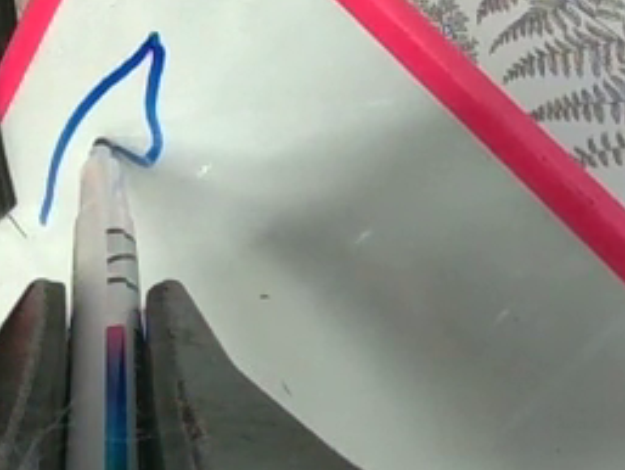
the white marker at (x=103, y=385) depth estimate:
119mm.
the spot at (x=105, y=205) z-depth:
167mm.
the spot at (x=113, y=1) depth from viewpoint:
185mm.
